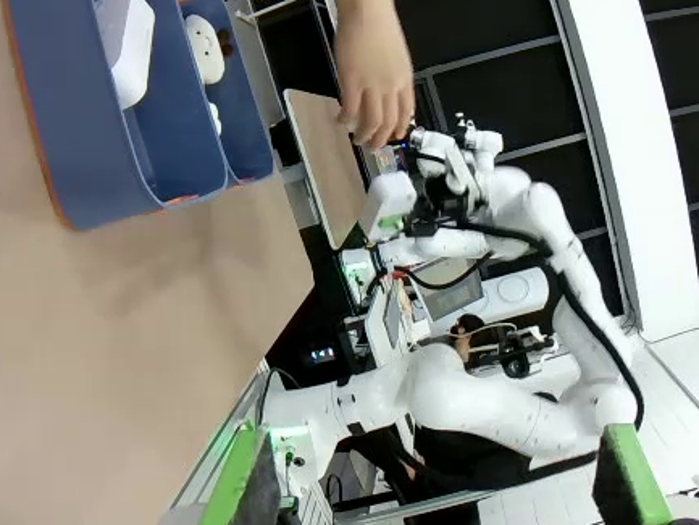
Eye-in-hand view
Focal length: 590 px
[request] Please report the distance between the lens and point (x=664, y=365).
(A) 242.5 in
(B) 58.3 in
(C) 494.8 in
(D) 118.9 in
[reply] D
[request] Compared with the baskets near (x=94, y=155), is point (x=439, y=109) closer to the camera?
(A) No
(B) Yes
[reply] A
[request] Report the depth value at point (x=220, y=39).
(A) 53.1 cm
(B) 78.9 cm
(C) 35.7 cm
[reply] B
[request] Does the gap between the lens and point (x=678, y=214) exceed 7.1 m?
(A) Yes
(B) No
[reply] B
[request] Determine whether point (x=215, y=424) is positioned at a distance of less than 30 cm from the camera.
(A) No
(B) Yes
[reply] A
